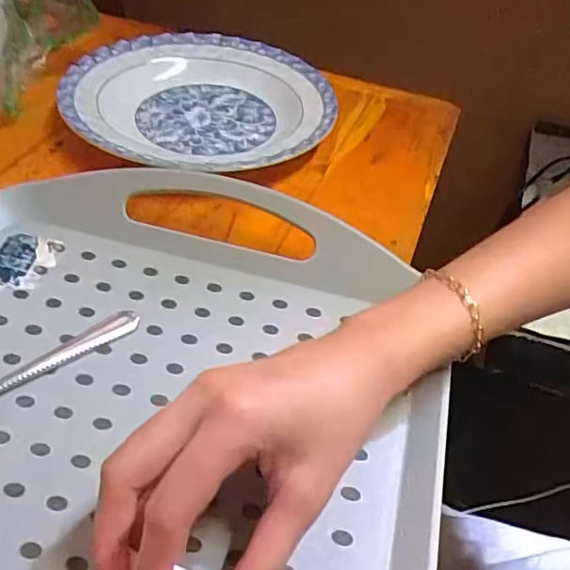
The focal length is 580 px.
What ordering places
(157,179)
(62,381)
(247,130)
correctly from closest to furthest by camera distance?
1. (62,381)
2. (157,179)
3. (247,130)

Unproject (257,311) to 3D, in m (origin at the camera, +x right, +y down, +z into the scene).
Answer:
(-0.017, 0.016, 0.343)

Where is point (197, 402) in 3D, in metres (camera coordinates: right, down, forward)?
(-0.033, 0.044, 0.218)

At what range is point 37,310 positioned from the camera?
33.0 centimetres

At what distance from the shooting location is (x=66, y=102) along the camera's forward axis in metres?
0.44

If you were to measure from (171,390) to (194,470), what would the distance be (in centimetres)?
10.4

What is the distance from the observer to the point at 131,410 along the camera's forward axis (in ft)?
0.96

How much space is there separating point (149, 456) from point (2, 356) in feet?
0.45

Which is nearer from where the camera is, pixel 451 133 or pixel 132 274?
pixel 132 274

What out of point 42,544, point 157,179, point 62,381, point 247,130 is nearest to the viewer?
point 42,544

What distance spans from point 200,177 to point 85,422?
0.547 feet

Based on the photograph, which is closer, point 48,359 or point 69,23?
point 48,359

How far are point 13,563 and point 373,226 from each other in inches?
11.88

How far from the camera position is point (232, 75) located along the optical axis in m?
0.54

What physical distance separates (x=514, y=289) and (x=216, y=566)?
19.6 cm

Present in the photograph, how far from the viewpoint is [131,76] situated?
1.627 feet

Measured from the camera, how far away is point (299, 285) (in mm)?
358

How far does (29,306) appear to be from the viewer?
33.2 centimetres

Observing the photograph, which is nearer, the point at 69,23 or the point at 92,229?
the point at 92,229

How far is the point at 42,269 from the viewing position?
35.2cm

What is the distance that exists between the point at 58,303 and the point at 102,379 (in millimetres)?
61

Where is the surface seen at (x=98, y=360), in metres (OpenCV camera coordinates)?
(-0.101, 0.041, 0.311)

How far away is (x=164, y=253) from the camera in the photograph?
368 mm
